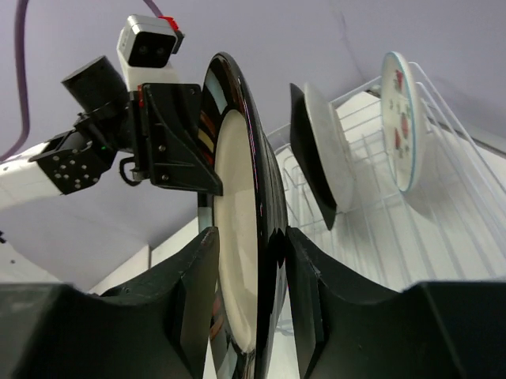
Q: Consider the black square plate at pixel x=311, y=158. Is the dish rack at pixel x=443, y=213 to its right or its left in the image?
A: right
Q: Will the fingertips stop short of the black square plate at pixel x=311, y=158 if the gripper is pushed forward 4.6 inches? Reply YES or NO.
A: YES
